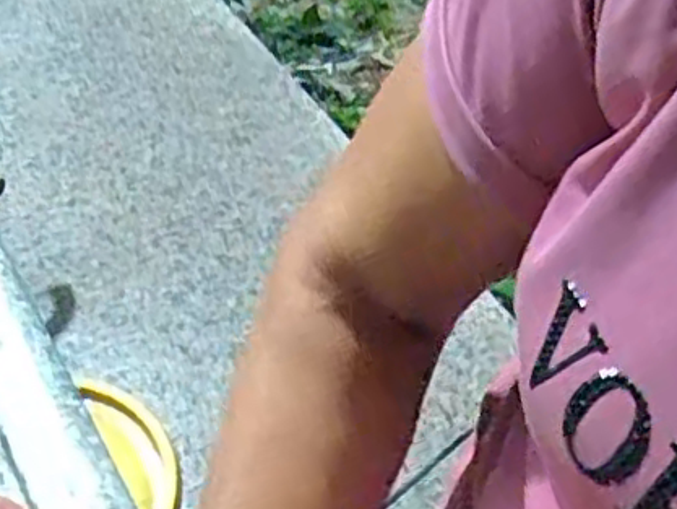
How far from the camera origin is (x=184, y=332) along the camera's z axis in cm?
160.5

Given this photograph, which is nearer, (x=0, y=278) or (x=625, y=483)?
(x=625, y=483)

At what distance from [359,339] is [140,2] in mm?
1900

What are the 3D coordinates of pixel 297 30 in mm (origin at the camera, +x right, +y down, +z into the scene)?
(-113, -606, 2545)

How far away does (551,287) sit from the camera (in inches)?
9.80

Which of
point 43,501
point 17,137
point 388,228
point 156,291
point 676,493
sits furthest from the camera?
point 17,137

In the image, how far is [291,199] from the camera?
186.7 centimetres

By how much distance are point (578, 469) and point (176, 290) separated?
1468 mm

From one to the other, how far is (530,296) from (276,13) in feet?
7.872

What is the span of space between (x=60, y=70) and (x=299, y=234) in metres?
1.784

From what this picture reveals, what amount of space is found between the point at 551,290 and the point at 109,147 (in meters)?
1.698

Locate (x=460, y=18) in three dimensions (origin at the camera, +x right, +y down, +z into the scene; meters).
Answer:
(0.036, -0.071, 0.287)

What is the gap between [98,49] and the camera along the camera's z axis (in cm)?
200.2

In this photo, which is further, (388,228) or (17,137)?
(17,137)

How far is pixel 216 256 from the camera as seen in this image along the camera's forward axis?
1721mm

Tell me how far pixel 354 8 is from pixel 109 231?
3.862 feet

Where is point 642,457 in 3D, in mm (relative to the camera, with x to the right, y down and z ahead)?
(70, 47, 223)

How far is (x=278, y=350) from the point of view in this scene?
0.360 metres

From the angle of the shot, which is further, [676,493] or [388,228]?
[388,228]

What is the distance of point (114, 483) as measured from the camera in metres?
0.621

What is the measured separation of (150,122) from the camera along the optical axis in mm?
1881

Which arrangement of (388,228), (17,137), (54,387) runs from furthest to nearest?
(17,137)
(54,387)
(388,228)

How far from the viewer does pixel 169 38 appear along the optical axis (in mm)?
2031
